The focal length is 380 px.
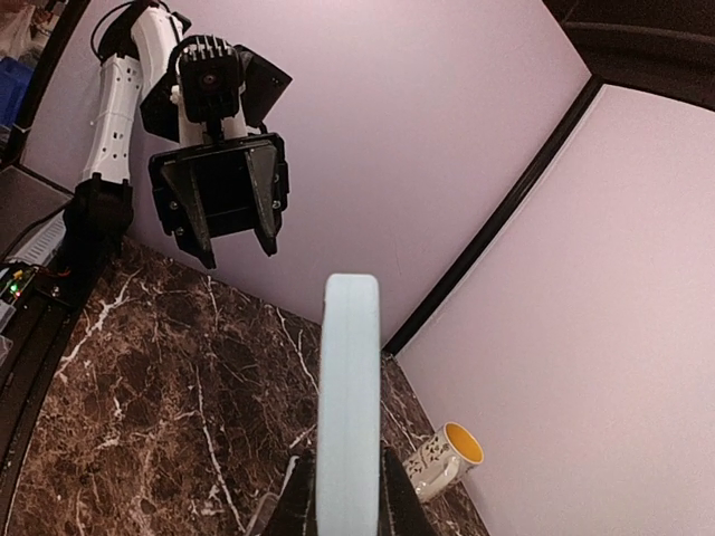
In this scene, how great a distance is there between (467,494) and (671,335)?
0.480 metres

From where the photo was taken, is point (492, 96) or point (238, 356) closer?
point (238, 356)

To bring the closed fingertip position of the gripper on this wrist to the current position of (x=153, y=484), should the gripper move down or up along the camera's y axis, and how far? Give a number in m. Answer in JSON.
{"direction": "down", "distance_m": 0.166}

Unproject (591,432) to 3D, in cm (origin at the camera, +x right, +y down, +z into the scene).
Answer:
(42.5, 28.4, 53.0)

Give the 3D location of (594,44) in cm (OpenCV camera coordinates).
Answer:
(190.1, -172.5, 215.6)

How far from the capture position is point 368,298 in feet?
0.257

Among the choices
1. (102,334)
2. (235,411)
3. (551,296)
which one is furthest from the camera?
(551,296)

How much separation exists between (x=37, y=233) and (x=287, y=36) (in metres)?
0.540

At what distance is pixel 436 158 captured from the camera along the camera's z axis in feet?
2.635

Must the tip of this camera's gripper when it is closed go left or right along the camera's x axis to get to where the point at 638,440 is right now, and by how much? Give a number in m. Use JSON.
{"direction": "right", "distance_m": 0.476}

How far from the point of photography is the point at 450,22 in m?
0.652

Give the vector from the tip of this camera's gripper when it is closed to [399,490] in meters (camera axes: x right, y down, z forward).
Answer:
(0.011, -0.006, -0.024)

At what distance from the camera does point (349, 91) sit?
0.679 m

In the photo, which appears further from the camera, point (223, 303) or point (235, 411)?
point (223, 303)

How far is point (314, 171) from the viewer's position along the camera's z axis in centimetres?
74.2

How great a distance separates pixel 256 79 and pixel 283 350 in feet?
1.647

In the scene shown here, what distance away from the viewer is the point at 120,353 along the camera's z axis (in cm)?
42.4

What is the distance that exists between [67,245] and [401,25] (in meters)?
0.696

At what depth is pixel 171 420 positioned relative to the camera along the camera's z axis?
397 mm

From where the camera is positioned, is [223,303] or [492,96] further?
[492,96]

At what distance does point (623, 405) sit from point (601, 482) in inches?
5.37

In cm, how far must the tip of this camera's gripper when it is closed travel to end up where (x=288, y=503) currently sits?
3.0

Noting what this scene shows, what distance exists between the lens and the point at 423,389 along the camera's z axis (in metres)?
0.886

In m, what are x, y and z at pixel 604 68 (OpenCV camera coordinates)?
(1.918, -1.490, 2.128)

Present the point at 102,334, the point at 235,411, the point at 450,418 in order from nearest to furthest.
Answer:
1. the point at 102,334
2. the point at 235,411
3. the point at 450,418

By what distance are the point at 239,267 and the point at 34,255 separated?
0.431 metres

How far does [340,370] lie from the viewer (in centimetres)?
7.1
